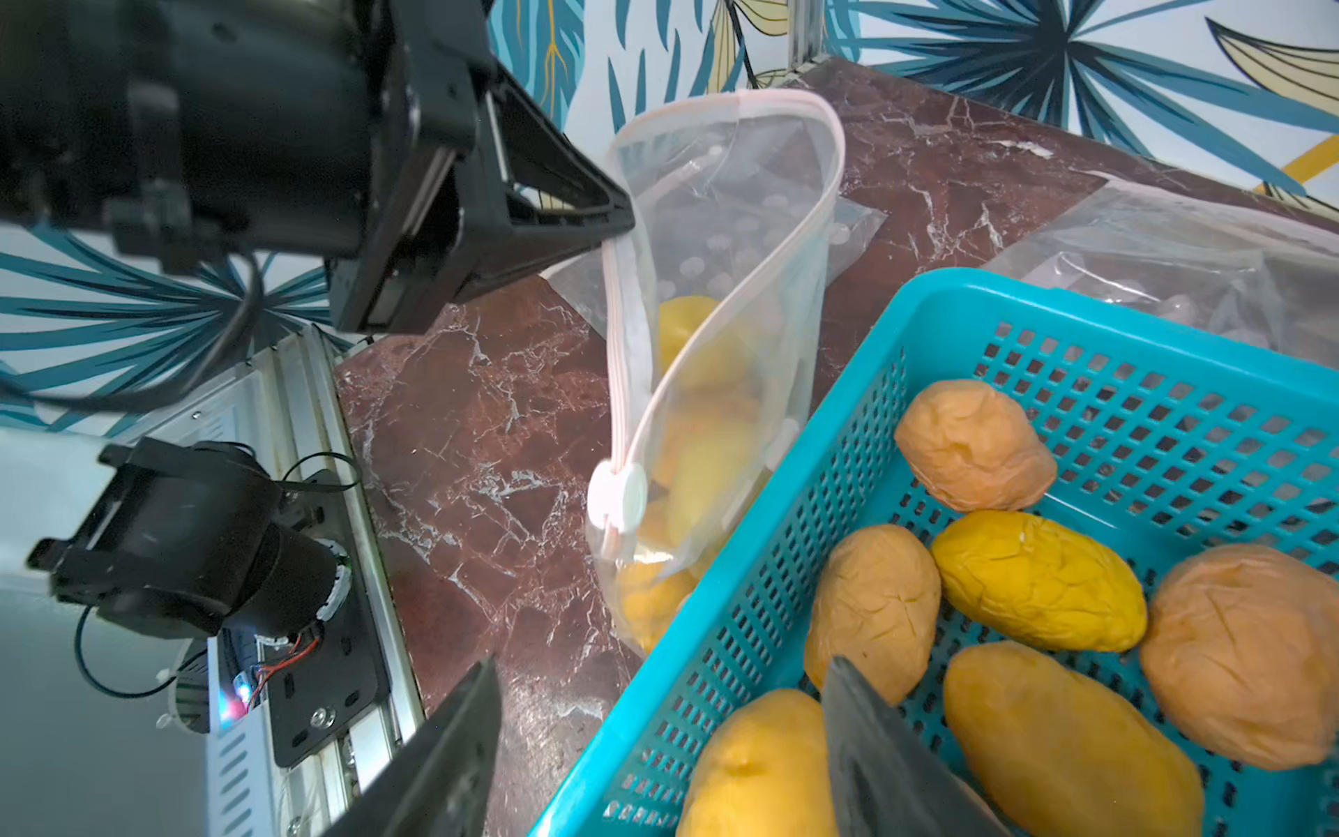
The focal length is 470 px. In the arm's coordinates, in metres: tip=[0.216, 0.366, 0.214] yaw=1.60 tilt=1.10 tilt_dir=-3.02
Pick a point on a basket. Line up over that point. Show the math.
Basket: at (1188, 425)
Spot straight below the gripper: (716, 736)
Error right in the image ≈ 0.234 m
Error up in the image ≈ 0.116 m
Image right, in the arm's axes = (cos(yaw), sin(yaw)) = (cos(1.60), sin(1.60)) = (-0.029, 1.000)
Image up, in the arm's axes = (-sin(yaw), cos(yaw)) = (-1.000, -0.029)
Move = error right * image right + error up * image up = 0.234 * (-0.029, 1.000) + 0.116 * (-1.000, -0.029) = (-0.123, 0.231) m
Goal = tip + move = (0.216, 0.366) + (-0.123, 0.231) = (0.093, 0.597) m
Length of the move = sqrt((-0.123)^2 + 0.231^2) = 0.262 m
Lined up already (within 0.02 m)? 0.262 >= 0.02, so no
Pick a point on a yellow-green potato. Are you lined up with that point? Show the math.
Yellow-green potato: at (1034, 579)
Spot straight below the gripper: (716, 736)
Error right in the image ≈ 0.152 m
Error up in the image ≈ 0.058 m
Image right, in the arm's axes = (cos(yaw), sin(yaw)) = (cos(1.60), sin(1.60)) = (-0.029, 1.000)
Image up, in the arm's axes = (-sin(yaw), cos(yaw)) = (-1.000, -0.029)
Move = error right * image right + error up * image up = 0.152 * (-0.029, 1.000) + 0.058 * (-1.000, -0.029) = (-0.062, 0.150) m
Goal = tip + move = (0.216, 0.366) + (-0.062, 0.150) = (0.154, 0.516) m
Length of the move = sqrt((-0.062)^2 + 0.150^2) = 0.162 m
Lined up (within 0.02 m)? 0.162 >= 0.02, so no
